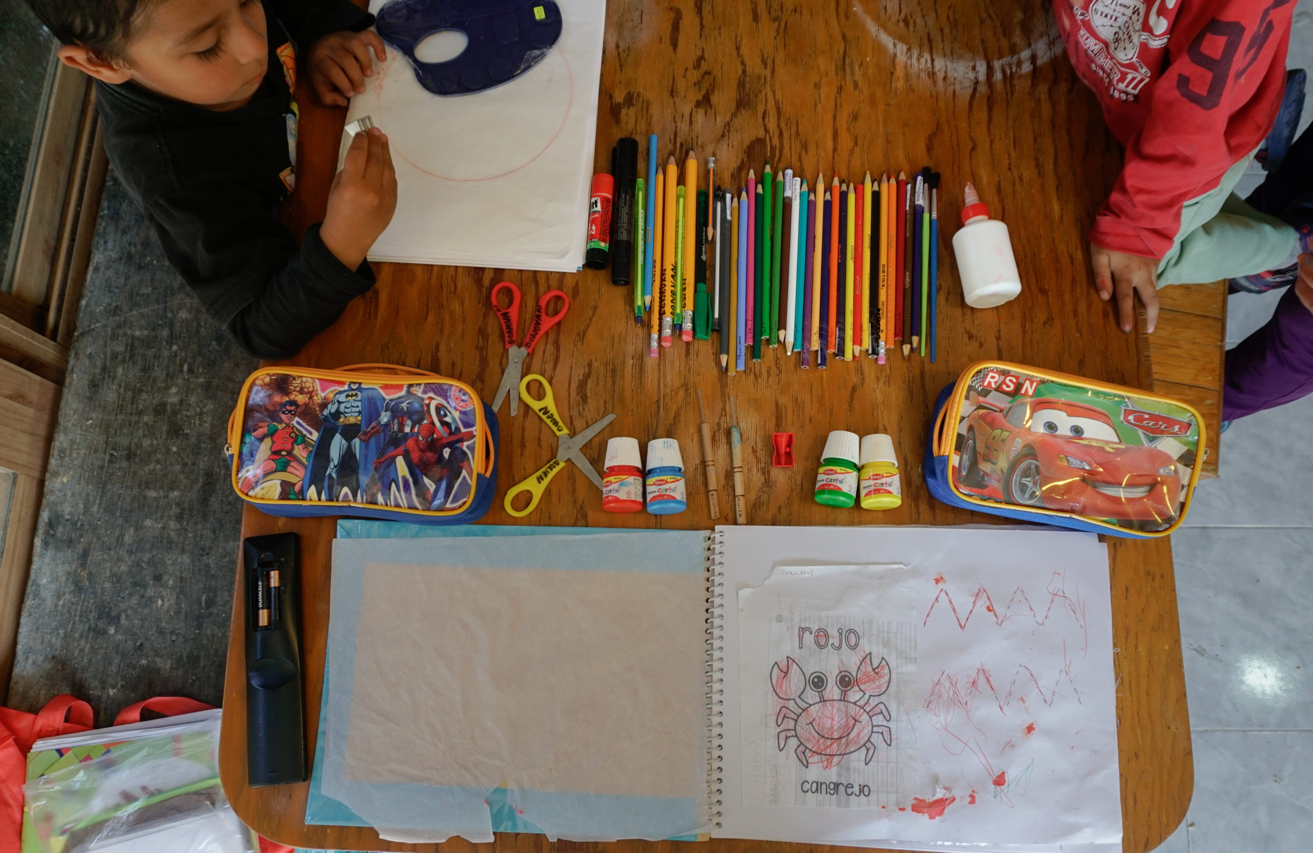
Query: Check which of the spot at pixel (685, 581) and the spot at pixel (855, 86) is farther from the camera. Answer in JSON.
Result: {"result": "spot at pixel (855, 86)"}
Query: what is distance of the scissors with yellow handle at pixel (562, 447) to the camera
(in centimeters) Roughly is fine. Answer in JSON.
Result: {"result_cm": 79}
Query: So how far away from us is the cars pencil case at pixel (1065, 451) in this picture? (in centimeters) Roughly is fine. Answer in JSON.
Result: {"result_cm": 75}
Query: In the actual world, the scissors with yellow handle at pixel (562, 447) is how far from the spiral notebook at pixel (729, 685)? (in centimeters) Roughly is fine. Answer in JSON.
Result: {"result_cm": 25}
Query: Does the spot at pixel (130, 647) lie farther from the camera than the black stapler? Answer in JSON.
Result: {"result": true}
